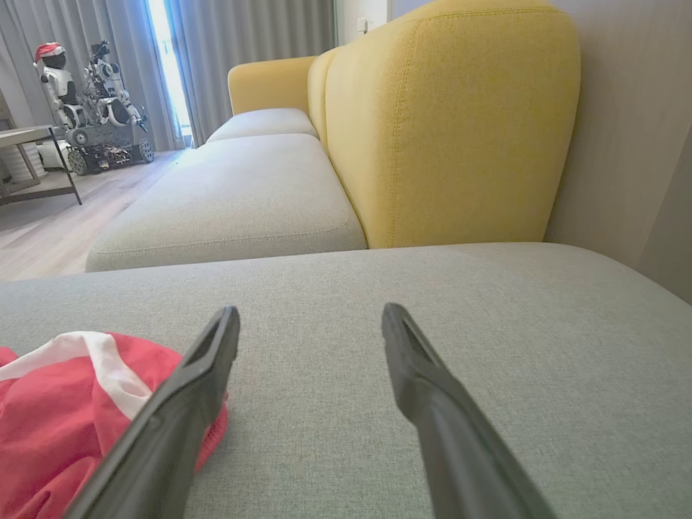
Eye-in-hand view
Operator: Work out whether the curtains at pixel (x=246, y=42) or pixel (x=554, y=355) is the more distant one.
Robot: The curtains at pixel (x=246, y=42).
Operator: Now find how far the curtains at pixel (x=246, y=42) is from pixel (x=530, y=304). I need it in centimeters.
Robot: 374.5 centimeters.
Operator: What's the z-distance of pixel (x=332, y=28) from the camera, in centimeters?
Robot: 337.0 centimeters.
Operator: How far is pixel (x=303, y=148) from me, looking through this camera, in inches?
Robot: 49.5 inches.
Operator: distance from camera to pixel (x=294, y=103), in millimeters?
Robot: 2743 millimeters.
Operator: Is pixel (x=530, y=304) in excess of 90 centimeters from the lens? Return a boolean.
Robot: False
